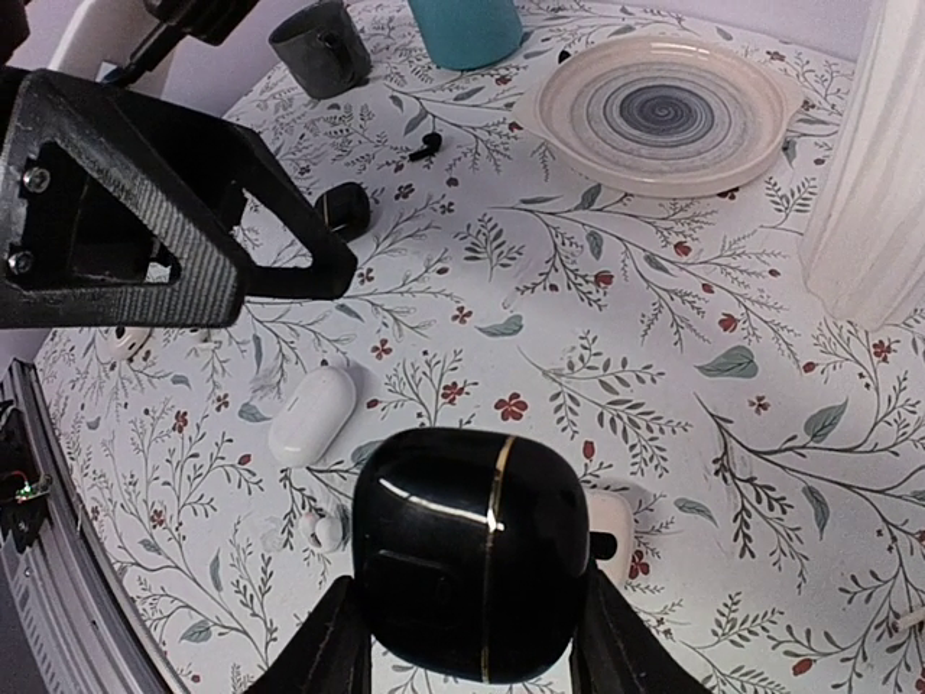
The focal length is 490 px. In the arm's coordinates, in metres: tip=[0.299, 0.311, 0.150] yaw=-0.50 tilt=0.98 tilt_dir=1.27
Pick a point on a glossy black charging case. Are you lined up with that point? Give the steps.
Glossy black charging case: at (470, 571)
Spot straight below the gripper: (470, 596)
Offset right in the image ~ 0.007 m
Offset up in the image ~ 0.004 m
Image right, in the arm's axes = (cos(yaw), sin(yaw)) = (cos(-0.50), sin(-0.50)) = (0.878, -0.479)
Image up, in the arm's axes = (-sin(yaw), cos(yaw)) = (0.479, 0.878)
Move = offset right * image right + offset up * image up = 0.007 * (0.878, -0.479) + 0.004 * (0.479, 0.878) = (0.008, 0.000) m
Goal = tip + move = (0.299, 0.311) + (0.008, 0.000) = (0.307, 0.311) m
Length of the move = sqrt(0.008**2 + 0.000**2) = 0.008 m
Lined up (within 0.02 m)? 0.008 < 0.02, so yes
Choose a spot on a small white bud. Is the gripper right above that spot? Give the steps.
Small white bud: at (325, 528)
Spot straight below the gripper: (470, 596)
Offset right in the image ~ -0.120 m
Offset up in the image ~ 0.036 m
Image right, in the arm's axes = (cos(yaw), sin(yaw)) = (cos(-0.50), sin(-0.50)) = (0.878, -0.479)
Image up, in the arm's axes = (-sin(yaw), cos(yaw)) = (0.479, 0.878)
Move = offset right * image right + offset up * image up = -0.120 * (0.878, -0.479) + 0.036 * (0.479, 0.878) = (-0.088, 0.089) m
Goal = tip + move = (0.299, 0.311) + (-0.088, 0.089) = (0.211, 0.400) m
Length of the move = sqrt((-0.088)**2 + 0.089**2) = 0.125 m
Lined up (within 0.02 m)? 0.125 >= 0.02, so no
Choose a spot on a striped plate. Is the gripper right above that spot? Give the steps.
Striped plate: at (665, 93)
Spot straight below the gripper: (470, 596)
Offset right in the image ~ 0.128 m
Offset up in the image ~ 0.324 m
Image right, in the arm's axes = (cos(yaw), sin(yaw)) = (cos(-0.50), sin(-0.50)) = (0.878, -0.479)
Image up, in the arm's axes = (-sin(yaw), cos(yaw)) = (0.479, 0.878)
Move = offset right * image right + offset up * image up = 0.128 * (0.878, -0.479) + 0.324 * (0.479, 0.878) = (0.268, 0.223) m
Goal = tip + move = (0.299, 0.311) + (0.268, 0.223) = (0.567, 0.534) m
Length of the move = sqrt(0.268**2 + 0.223**2) = 0.349 m
Lined up (within 0.02 m)? 0.349 >= 0.02, so no
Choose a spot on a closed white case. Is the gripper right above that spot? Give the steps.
Closed white case: at (311, 417)
Spot straight below the gripper: (470, 596)
Offset right in the image ~ -0.128 m
Offset up in the image ~ 0.099 m
Image right, in the arm's axes = (cos(yaw), sin(yaw)) = (cos(-0.50), sin(-0.50)) = (0.878, -0.479)
Image up, in the arm's axes = (-sin(yaw), cos(yaw)) = (0.479, 0.878)
Move = offset right * image right + offset up * image up = -0.128 * (0.878, -0.479) + 0.099 * (0.479, 0.878) = (-0.065, 0.148) m
Goal = tip + move = (0.299, 0.311) + (-0.065, 0.148) = (0.234, 0.459) m
Length of the move = sqrt((-0.065)**2 + 0.148**2) = 0.162 m
Lined up (within 0.02 m)? 0.162 >= 0.02, so no
